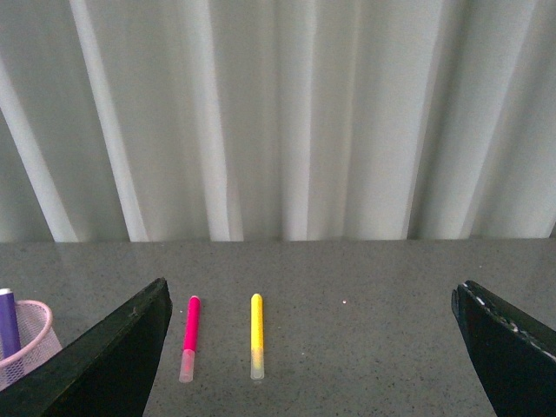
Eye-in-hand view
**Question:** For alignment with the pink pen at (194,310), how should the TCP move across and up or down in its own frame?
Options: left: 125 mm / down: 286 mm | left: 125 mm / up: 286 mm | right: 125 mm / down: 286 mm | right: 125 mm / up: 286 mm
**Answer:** left: 125 mm / down: 286 mm

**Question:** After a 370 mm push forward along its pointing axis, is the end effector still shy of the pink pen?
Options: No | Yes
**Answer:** No

